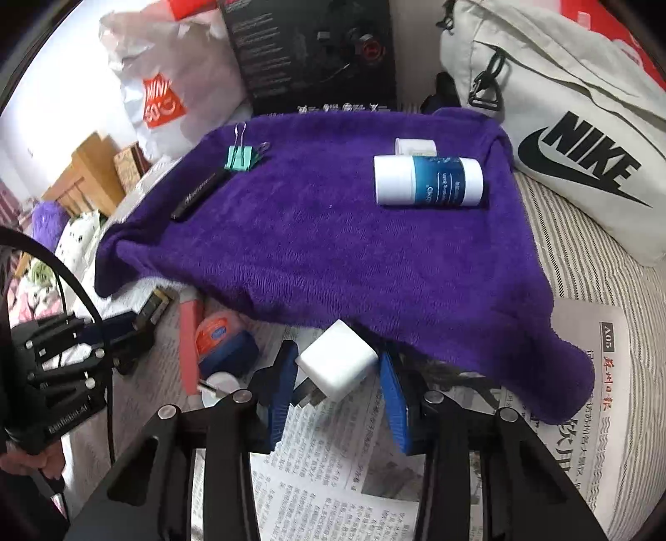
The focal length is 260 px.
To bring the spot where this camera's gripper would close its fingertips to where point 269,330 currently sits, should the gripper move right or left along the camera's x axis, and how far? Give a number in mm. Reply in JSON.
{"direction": "left", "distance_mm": 41}

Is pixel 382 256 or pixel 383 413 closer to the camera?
pixel 383 413

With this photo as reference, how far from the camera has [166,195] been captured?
21.9cm

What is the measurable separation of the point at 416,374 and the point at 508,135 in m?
0.221

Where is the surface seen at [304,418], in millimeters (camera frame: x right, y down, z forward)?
(-17, 69, 115)

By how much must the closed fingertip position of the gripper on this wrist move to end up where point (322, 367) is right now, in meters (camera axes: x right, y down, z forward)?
(-0.008, -0.002, -0.029)

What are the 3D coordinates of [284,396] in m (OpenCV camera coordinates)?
(-0.019, 0.041, 0.083)

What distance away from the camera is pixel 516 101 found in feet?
0.447

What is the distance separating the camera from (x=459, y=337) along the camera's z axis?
9.6 cm

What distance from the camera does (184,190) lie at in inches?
9.28

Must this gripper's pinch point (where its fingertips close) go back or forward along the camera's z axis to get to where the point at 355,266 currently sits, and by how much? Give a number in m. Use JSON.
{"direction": "forward", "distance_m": 0.026}

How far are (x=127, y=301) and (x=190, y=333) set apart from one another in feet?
0.371

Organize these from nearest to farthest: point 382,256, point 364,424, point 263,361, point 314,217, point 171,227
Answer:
point 364,424, point 263,361, point 382,256, point 314,217, point 171,227

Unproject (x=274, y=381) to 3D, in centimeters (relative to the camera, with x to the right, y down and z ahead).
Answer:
(-2.2, 3.5, 8.3)

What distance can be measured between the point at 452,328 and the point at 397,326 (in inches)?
0.91

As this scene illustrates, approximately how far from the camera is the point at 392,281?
14.5 cm

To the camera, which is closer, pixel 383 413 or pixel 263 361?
pixel 383 413

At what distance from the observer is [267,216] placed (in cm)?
19.3

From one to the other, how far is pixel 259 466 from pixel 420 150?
9.35 inches

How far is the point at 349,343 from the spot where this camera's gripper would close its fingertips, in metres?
0.026

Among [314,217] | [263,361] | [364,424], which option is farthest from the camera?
[314,217]

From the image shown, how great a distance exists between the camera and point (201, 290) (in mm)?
158

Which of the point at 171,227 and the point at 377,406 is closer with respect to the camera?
the point at 377,406

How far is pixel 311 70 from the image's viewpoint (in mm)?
239

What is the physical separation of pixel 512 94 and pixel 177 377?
0.336m

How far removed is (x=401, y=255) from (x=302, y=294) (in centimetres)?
7.2

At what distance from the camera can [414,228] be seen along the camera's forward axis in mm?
165
